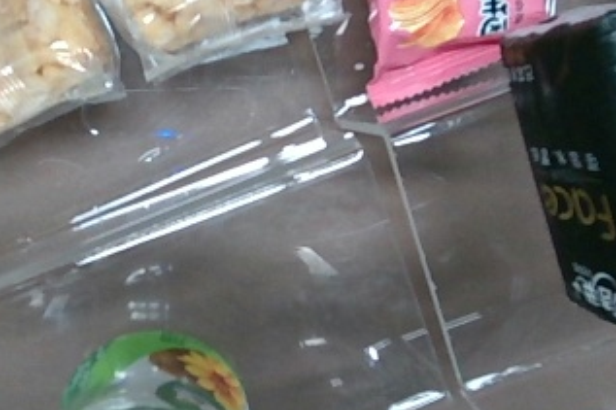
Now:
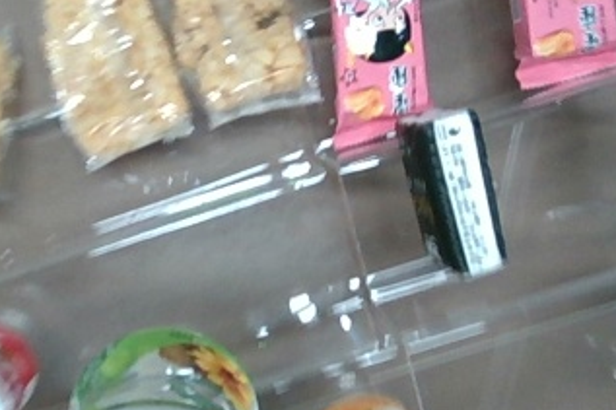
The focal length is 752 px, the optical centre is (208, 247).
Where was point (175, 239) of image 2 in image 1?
[103, 278]
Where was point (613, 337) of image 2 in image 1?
out of view
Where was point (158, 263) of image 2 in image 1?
[82, 317]
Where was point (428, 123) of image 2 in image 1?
[608, 18]
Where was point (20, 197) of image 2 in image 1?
out of view
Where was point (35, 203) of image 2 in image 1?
out of view
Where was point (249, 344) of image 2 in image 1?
out of view
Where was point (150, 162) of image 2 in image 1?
[57, 150]
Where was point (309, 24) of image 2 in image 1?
out of view
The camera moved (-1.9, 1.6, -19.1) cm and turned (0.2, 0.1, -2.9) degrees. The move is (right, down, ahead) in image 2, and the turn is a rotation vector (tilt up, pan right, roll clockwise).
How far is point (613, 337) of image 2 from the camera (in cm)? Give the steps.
In image 1: out of view, so can't triangulate
Estimated depth ≈ 49.2 cm
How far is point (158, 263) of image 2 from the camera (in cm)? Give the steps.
In image 1: (82, 317)
Lens distortion: small
Without the rotation = (82, 317) rotated by (-0.2, -0.1, 2.9) degrees = (77, 313)
Disparity in x = 77 - 158 = -81 px
Pixels from centre = 77 - 208 = -131 px
Depth = (focal length * move right - pixels from centre * move ahead) / disparity = (752 * (-1.9) - (-131) * (-19.1)) / (-81) = (-1428.8 - 2502.1) / (-81) = -3930.9 / (-81) = 48.5 cm
